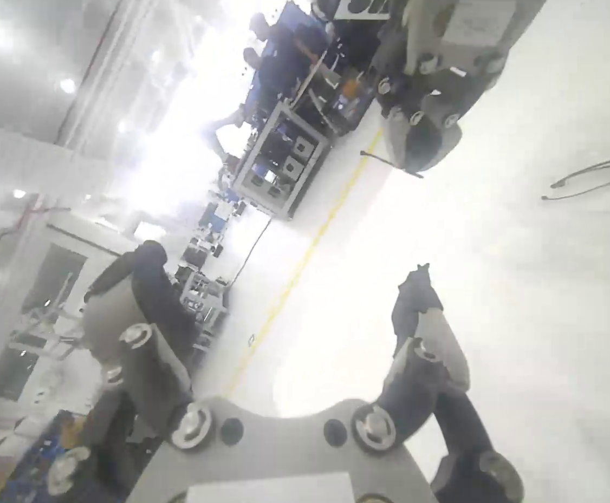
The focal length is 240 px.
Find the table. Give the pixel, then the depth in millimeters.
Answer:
(547, 302), 248 millimeters

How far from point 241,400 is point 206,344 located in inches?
77.66

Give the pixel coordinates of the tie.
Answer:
(371, 156)

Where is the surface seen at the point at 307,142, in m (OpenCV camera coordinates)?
(0.005, -1.423, 3.237)

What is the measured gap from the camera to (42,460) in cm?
277.6

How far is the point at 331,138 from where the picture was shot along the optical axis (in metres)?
3.311

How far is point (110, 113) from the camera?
4.902 metres

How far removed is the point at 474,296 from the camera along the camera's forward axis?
0.993ft

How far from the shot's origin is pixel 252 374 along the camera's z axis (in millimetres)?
2138

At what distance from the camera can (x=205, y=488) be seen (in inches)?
1.84

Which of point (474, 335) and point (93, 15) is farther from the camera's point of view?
point (93, 15)

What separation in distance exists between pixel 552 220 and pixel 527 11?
8.63 inches

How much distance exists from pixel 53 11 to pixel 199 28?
2443 mm

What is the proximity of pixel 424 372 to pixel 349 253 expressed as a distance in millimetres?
500

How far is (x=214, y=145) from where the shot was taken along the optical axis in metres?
3.386

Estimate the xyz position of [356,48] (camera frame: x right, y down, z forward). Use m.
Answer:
(0.601, -2.491, 3.149)

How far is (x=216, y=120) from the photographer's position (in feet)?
10.746

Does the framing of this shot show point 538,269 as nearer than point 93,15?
Yes

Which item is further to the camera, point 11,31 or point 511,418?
point 11,31
